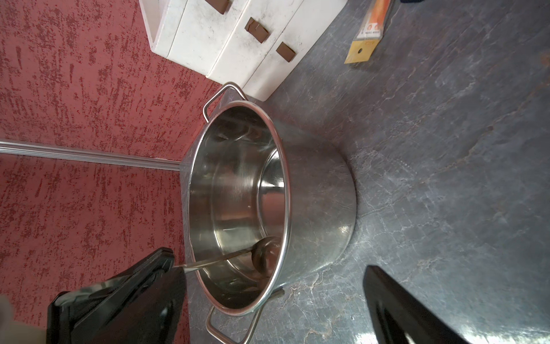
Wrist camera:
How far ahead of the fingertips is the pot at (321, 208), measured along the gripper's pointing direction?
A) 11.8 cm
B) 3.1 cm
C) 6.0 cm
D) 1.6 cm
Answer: A
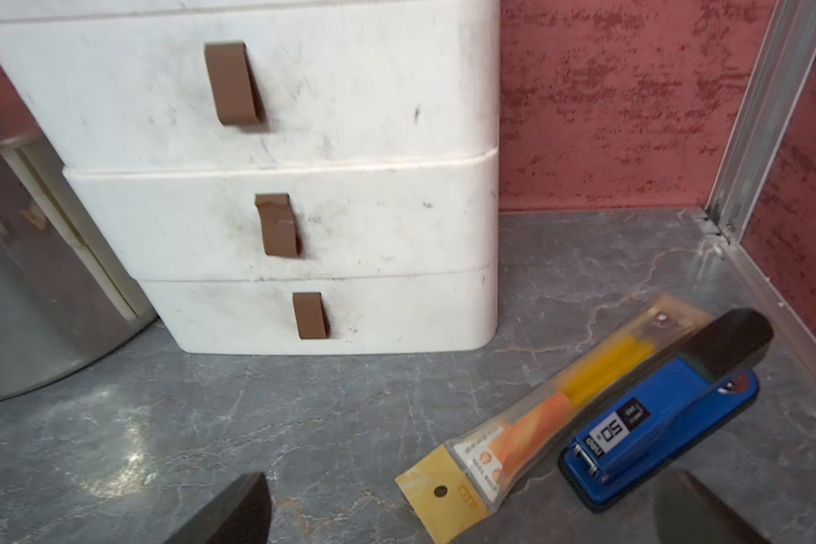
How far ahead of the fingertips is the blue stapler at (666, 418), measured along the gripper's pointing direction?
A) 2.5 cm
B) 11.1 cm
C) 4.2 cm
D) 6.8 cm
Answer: B
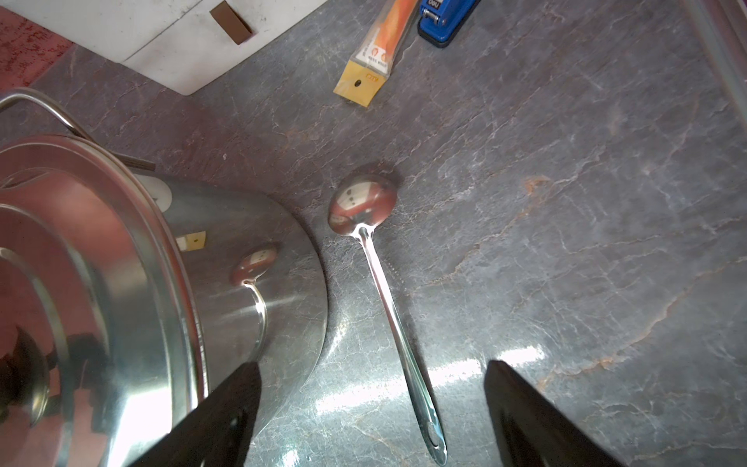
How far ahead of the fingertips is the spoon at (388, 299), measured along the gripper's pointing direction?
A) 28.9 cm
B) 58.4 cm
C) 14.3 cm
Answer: C
